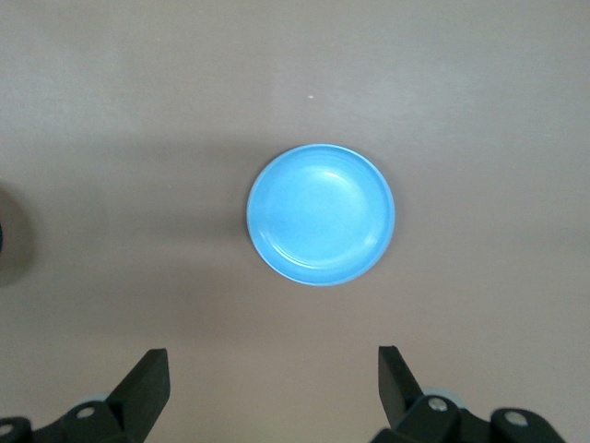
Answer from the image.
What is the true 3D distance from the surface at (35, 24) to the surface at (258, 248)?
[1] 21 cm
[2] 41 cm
2
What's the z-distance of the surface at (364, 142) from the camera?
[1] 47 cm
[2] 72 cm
1
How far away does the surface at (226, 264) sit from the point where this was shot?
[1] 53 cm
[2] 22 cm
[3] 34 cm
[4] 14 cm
1
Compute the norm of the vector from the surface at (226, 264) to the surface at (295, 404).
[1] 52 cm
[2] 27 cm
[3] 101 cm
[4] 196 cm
2
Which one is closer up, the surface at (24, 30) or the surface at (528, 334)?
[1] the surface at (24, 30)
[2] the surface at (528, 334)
1
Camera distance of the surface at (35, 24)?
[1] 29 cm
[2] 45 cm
2
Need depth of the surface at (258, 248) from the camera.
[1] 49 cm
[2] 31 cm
1
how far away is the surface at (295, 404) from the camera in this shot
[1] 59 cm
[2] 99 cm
1
